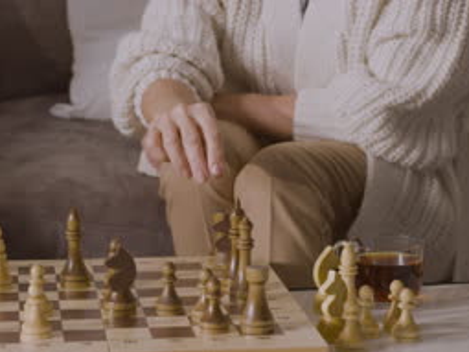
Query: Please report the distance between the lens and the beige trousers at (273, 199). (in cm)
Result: Close to 250.7 cm.
